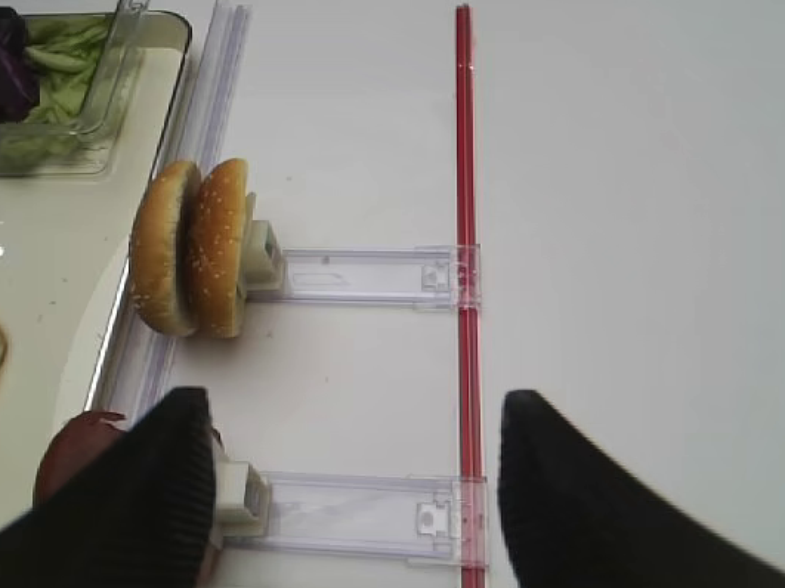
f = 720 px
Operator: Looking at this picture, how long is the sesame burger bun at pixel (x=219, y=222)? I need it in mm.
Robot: 85
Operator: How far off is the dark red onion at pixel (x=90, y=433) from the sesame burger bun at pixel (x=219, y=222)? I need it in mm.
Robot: 107
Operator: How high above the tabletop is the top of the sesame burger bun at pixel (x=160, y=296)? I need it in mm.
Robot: 91
